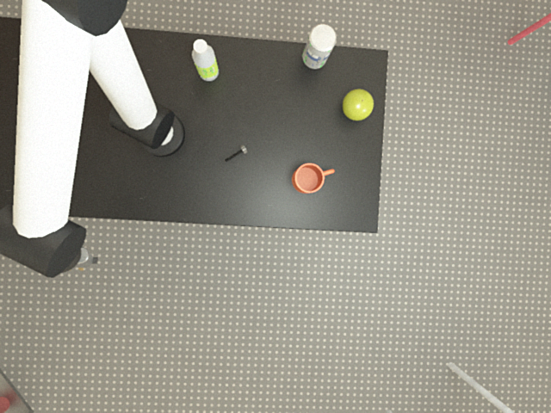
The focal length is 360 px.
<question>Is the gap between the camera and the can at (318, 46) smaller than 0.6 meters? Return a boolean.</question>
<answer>False</answer>
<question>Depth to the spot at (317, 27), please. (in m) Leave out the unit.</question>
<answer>0.859</answer>
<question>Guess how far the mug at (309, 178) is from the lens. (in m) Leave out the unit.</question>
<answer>0.981</answer>
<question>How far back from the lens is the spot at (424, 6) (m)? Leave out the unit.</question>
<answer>1.725</answer>
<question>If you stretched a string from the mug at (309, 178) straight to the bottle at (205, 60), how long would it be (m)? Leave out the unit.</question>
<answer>0.394</answer>
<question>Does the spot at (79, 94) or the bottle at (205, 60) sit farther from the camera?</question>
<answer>bottle at (205, 60)</answer>
